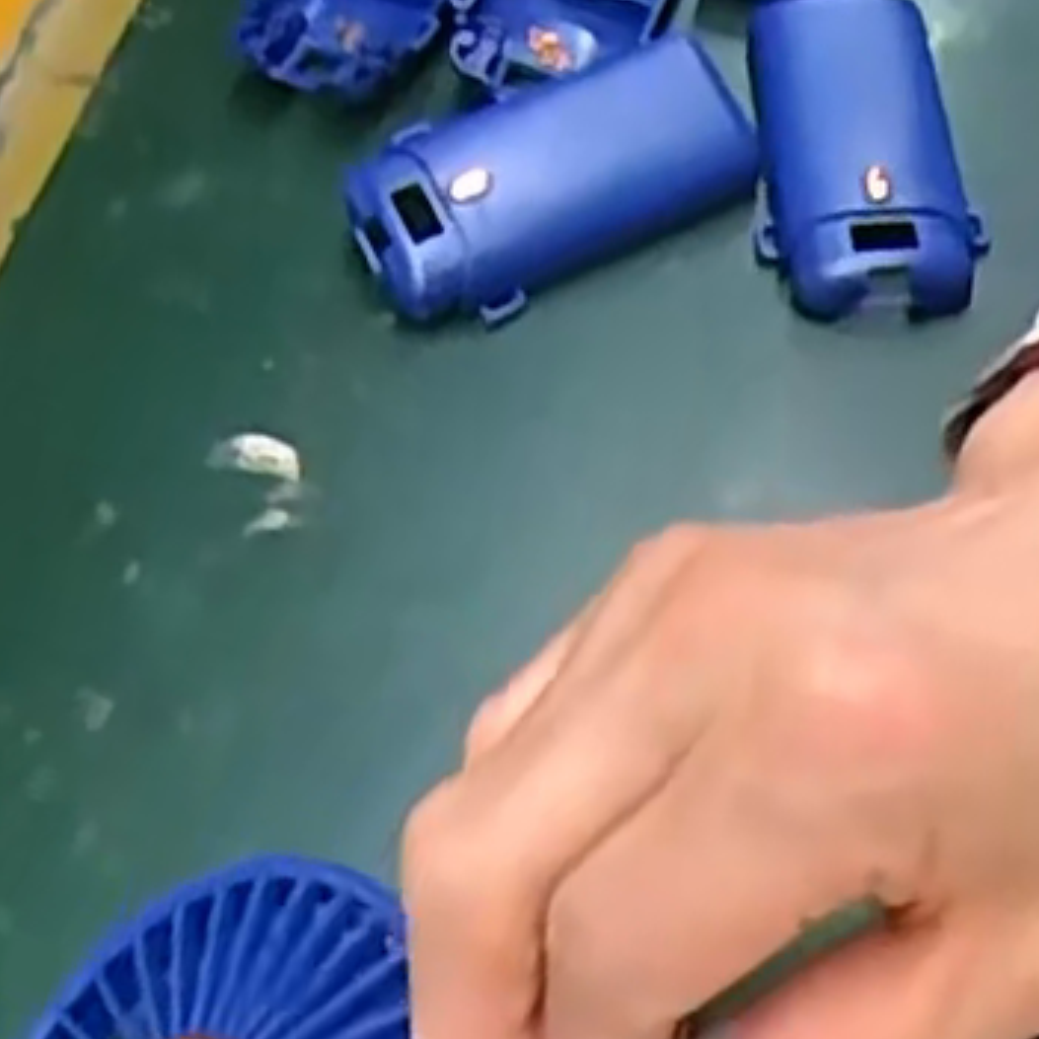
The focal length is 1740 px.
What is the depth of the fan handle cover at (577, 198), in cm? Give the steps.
Edges: (364, 269), (732, 90)
Real span ≈ 9.5 cm
Span in pixels = √((732 − 364)² + (269 − 90)²) = 409 px
Depth = focal length × real span / span in pixels = 1740 × 9.5 / 409 = 40.4 cm
